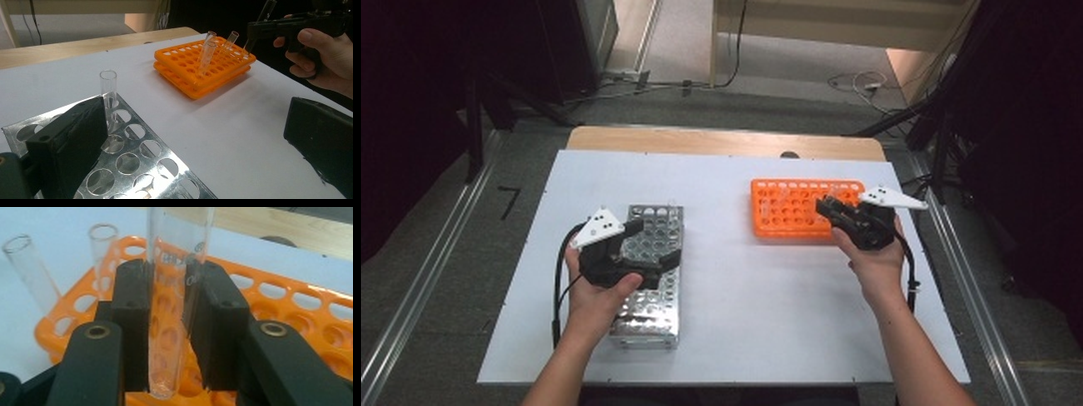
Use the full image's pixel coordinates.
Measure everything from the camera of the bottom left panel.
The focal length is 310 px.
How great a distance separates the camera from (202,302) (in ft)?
0.28

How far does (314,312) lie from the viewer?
0.670 ft

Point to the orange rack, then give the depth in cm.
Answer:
[339, 330], 19.7 cm

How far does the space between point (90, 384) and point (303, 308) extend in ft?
0.59

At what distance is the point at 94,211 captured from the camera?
38.3 centimetres

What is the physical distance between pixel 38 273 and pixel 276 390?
14.3 cm

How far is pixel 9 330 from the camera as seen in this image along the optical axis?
0.26 m

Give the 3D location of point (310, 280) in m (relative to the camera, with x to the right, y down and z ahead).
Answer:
(0.123, -0.025, 0.294)

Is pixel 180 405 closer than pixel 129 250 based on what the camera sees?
Yes

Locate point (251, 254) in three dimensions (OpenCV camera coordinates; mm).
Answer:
(76, -55, 321)

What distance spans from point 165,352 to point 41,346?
13.6 centimetres

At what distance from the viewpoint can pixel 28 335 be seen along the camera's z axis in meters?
0.25

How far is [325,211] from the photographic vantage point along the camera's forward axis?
61.34 inches

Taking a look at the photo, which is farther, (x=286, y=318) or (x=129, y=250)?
(x=129, y=250)

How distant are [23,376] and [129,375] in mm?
181

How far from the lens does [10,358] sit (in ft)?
0.78

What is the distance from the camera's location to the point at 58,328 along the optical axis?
0.652 ft

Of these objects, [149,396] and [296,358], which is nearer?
[296,358]
